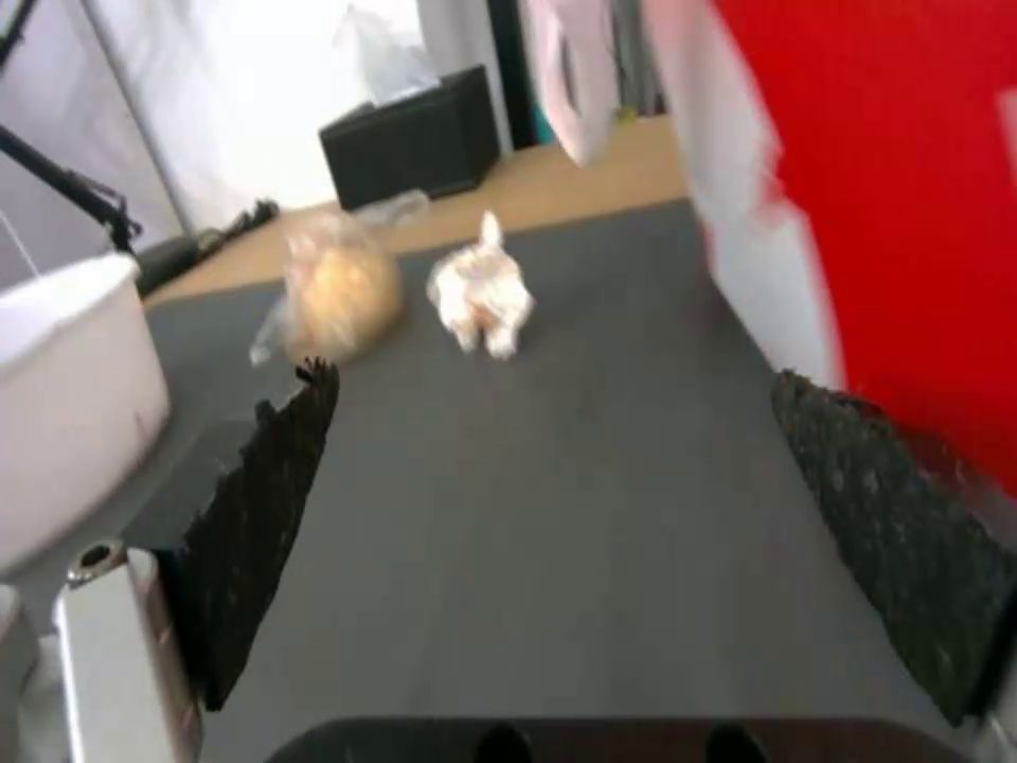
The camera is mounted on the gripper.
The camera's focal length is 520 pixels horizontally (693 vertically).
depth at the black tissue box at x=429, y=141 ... 64.3 cm.
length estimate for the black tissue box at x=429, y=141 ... 23.0 cm.
